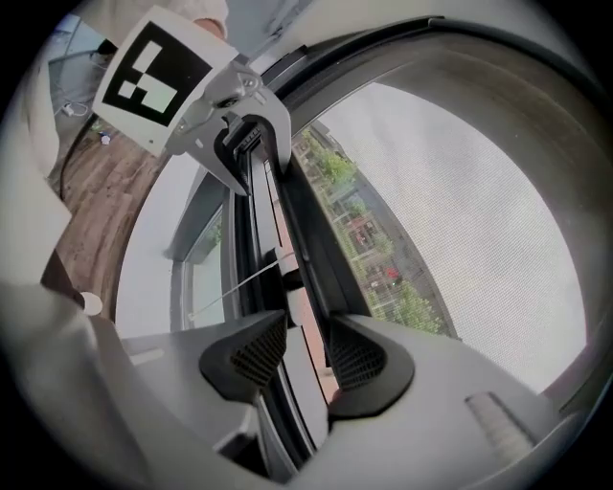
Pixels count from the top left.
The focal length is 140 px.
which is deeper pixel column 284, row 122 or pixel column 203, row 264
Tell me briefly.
Pixel column 203, row 264, I'd say.

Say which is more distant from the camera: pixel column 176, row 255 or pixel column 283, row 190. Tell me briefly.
Pixel column 176, row 255 is deeper.

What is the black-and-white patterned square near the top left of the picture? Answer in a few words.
A printed fiducial marker

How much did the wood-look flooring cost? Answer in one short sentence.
The photo doesn't show what the flooring cost, so I can't tell.

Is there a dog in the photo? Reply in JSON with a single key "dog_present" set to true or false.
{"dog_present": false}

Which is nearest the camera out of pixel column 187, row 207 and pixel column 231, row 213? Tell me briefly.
Pixel column 231, row 213 is closer to the camera.

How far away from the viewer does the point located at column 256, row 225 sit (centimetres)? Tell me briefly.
About 24.3 cm.

